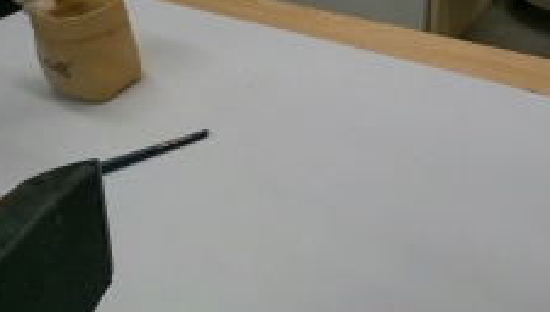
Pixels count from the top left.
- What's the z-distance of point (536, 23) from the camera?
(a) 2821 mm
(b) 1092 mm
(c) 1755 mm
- c
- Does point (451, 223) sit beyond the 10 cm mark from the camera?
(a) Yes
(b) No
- a
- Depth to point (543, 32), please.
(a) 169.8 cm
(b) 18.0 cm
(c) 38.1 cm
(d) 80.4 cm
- a
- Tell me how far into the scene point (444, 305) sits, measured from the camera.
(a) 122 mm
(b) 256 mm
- b
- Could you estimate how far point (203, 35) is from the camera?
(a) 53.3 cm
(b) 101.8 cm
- a
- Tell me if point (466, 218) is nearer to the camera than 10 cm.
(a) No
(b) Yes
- a
